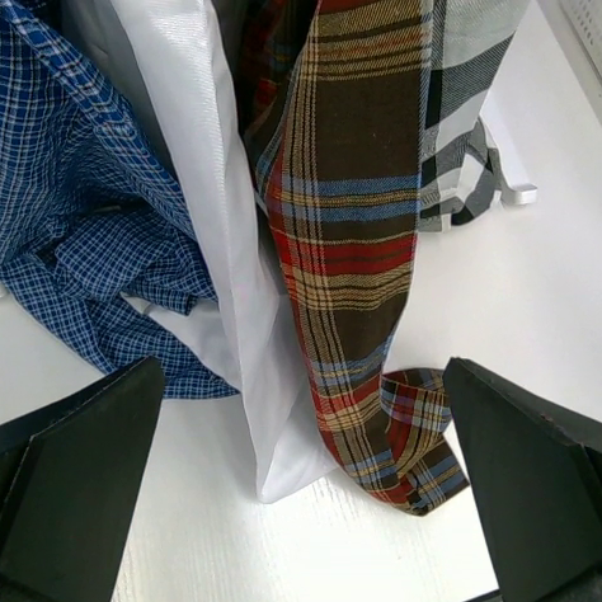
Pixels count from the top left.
What is the lateral distance, with direction, from the gripper tips to the hanging white shirt @ (202,191)?
left: 3.9 cm

From the tips of the fingers, how far forward along the approach axis is the hanging white shirt @ (202,191)?
7.1 cm

Are my fingertips within 20 cm of the red-orange plaid shirt @ (348,216)?
yes

I need to line up with the blue checked shirt @ (31,165). How far sideways?
left: 13.2 cm

How far must I push the gripper forward so the fingertips line up with the blue checked shirt @ (31,165)?
11.9 cm

